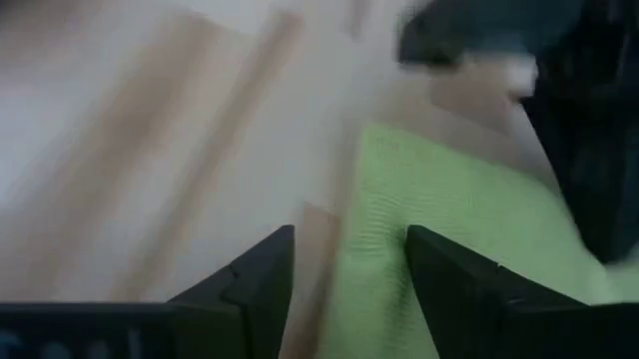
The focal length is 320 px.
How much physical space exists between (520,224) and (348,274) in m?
0.080

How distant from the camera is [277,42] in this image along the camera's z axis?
0.157 m

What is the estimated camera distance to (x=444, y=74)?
0.175m

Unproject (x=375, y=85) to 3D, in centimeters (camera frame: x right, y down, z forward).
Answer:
(2.7, -4.7, 15.9)

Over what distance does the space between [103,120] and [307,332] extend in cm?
10.6

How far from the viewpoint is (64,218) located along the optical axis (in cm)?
10.2

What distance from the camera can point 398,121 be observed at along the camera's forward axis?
0.152 m

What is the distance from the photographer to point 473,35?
9.2cm

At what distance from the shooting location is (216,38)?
0.491 ft

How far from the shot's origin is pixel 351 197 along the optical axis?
0.128 metres

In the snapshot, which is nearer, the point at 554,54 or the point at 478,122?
the point at 554,54

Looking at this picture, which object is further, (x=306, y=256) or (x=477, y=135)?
(x=477, y=135)

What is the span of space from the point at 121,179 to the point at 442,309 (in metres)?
0.110

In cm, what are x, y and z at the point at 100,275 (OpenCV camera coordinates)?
(-6.7, 2.9, 9.7)

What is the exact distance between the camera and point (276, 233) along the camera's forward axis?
0.095 m

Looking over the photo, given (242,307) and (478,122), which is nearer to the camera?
(242,307)

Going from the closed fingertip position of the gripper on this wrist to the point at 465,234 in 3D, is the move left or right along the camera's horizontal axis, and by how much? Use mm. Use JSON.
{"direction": "right", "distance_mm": 47}

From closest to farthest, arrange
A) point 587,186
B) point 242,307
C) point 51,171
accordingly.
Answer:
point 242,307
point 51,171
point 587,186

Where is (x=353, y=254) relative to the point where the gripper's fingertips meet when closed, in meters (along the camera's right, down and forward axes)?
(0.001, 0.008, 0.006)

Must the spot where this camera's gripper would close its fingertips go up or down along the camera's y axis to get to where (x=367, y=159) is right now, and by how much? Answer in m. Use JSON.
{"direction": "up", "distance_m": 0.028}

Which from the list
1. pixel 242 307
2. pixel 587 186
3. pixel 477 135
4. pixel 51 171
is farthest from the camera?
pixel 477 135

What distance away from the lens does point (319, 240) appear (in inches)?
4.64

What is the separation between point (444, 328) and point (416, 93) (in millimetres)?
117

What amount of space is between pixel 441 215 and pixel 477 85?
90mm

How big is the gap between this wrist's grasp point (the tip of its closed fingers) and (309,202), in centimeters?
2.3

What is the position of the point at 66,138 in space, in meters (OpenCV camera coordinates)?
(-0.090, -0.015, 0.113)

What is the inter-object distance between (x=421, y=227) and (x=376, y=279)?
0.025 m
